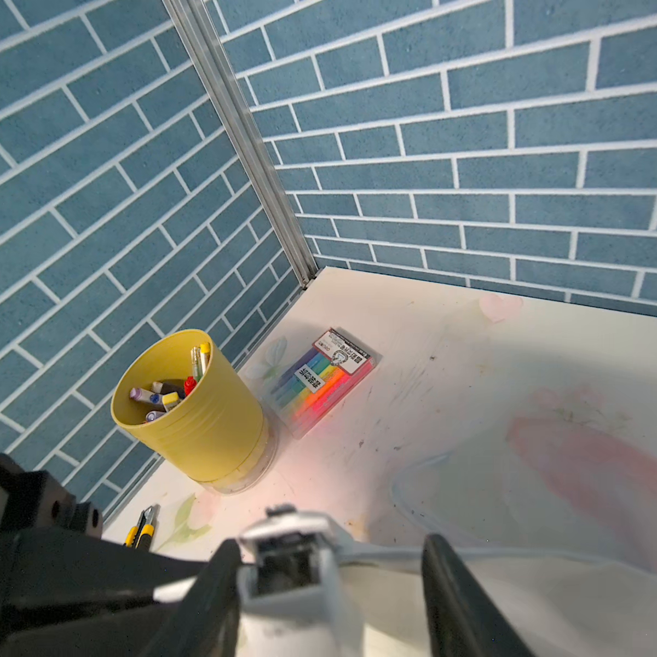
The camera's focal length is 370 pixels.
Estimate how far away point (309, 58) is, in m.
0.440
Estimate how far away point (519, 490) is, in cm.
33.9
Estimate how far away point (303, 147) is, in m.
0.544
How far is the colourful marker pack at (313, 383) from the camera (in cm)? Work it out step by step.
Physical size ≈ 14.1 cm
Edges: (280, 416), (355, 344)
Size in the image = √((355 - 280)² + (416 - 344)²) = 104 px
Depth = focal length × physical size / size in the image = 370 × 14.1 / 104 = 50.2 cm
